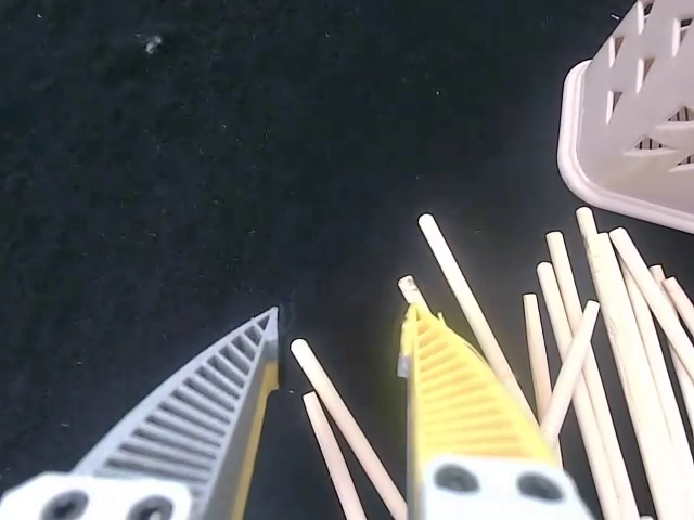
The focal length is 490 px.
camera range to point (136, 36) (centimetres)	19.3
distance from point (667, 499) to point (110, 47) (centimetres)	25.2
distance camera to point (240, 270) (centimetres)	16.9
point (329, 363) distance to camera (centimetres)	16.2
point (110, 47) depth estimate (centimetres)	19.0
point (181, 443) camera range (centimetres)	7.8
